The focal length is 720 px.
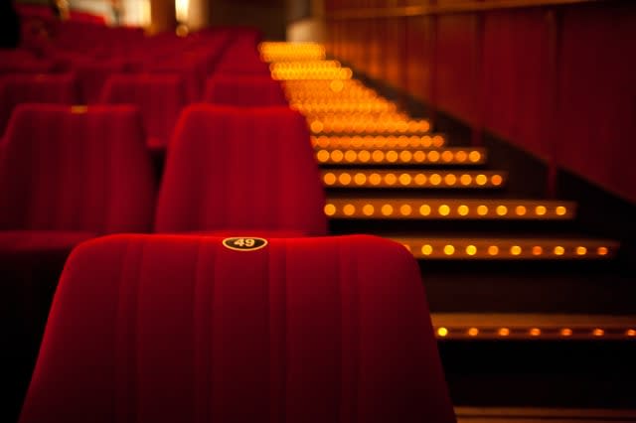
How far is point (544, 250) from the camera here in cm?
203

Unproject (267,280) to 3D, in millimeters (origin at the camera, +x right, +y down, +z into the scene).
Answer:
(-55, 75, 784)

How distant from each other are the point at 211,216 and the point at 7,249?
0.44 metres

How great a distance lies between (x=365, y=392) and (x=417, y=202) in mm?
1569

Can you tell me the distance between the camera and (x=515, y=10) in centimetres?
289

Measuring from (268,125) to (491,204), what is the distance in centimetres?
86

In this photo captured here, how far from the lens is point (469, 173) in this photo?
8.52 ft

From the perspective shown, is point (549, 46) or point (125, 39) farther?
point (125, 39)

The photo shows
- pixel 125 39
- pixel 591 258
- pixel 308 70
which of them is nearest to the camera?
pixel 591 258

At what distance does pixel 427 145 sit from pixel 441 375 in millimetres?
2460

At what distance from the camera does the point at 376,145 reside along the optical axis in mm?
3068

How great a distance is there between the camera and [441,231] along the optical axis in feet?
7.38

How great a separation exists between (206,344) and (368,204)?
1.57 metres

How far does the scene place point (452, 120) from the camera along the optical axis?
3357 millimetres

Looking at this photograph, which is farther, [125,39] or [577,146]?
[125,39]

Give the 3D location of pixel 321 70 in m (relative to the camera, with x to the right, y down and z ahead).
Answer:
(0.03, -1.30, 6.62)

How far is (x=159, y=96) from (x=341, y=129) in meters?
0.92

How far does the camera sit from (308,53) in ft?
27.9

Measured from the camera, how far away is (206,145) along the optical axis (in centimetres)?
172

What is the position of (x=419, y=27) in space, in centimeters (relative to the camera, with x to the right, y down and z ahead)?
(60, -109, 424)

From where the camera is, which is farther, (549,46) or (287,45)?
(287,45)

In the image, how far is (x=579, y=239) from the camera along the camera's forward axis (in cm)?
205

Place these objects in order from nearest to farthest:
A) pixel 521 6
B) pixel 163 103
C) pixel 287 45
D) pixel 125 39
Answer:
pixel 521 6, pixel 163 103, pixel 125 39, pixel 287 45
